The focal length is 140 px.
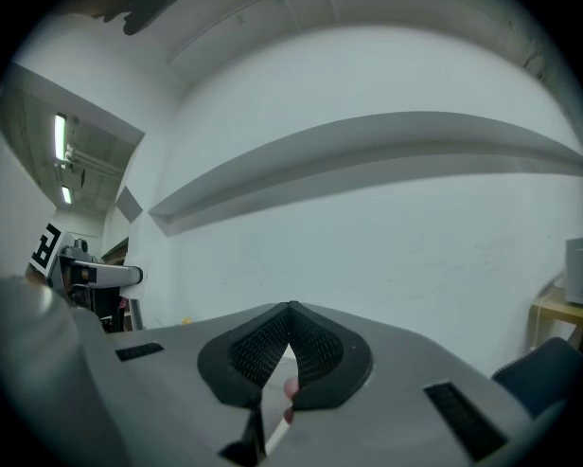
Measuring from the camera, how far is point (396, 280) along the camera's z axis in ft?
1.202

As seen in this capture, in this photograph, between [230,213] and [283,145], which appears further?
[230,213]

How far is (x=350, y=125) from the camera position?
0.342m

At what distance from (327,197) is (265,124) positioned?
329 millimetres

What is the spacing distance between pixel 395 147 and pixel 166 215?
4.255 ft

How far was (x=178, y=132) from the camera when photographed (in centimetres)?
68.4

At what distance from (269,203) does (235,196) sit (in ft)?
0.616

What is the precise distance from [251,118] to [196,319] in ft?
3.160

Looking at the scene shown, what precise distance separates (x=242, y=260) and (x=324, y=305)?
34.6 cm

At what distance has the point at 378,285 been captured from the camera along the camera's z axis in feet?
1.255

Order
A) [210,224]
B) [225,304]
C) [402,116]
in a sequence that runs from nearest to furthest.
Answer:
[402,116] → [225,304] → [210,224]

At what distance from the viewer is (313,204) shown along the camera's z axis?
0.487 meters

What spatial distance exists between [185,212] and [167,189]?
0.626 feet

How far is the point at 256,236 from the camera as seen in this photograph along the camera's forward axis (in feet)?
1.788

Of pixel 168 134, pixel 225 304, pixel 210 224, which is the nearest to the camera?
pixel 225 304

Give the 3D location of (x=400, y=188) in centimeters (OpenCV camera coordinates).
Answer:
(36.1, -14.6, 39.6)

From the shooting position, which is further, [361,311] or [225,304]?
[225,304]

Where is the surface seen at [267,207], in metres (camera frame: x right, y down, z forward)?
(-0.094, -0.100, 0.547)

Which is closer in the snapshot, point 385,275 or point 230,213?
point 385,275

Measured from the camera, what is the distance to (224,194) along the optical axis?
0.637 meters

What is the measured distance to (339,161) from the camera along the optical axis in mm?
477

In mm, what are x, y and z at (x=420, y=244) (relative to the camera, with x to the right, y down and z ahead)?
(398, 36, 355)

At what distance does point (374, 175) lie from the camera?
43.0 centimetres
